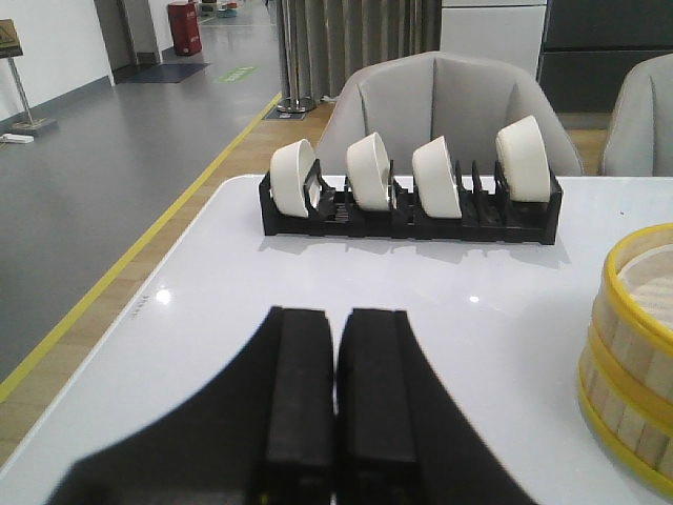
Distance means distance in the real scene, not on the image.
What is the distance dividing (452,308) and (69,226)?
2.461m

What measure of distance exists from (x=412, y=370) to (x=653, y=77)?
109.7 cm

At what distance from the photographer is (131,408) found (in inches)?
18.80

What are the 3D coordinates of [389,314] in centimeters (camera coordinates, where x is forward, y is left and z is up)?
(11.8, -1.2, -1.9)

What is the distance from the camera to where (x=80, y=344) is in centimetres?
178.0

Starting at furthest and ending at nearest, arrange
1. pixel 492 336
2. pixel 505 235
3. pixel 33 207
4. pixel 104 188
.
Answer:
pixel 104 188 → pixel 33 207 → pixel 505 235 → pixel 492 336

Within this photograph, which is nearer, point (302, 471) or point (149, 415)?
point (302, 471)

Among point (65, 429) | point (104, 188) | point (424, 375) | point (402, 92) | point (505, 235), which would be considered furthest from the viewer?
point (104, 188)

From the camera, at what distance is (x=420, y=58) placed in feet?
3.375

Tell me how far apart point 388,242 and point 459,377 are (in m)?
0.258

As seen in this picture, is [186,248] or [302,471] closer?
[302,471]

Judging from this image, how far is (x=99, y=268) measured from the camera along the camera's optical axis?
222.0 centimetres

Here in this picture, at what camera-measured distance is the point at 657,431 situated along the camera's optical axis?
37.0 cm

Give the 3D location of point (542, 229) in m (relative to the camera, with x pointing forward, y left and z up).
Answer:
(0.688, -0.272, -0.001)

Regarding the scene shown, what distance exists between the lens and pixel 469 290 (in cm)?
61.4

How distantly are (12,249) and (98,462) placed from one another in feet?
8.980

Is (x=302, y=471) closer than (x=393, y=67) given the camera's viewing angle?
Yes

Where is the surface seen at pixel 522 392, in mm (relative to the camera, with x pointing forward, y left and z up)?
(474, -169, -149)

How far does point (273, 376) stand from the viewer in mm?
94

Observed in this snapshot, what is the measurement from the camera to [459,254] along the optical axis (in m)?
0.685

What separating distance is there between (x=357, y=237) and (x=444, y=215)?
0.125 m

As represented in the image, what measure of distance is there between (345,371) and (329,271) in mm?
564

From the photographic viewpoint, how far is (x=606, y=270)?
1.376ft
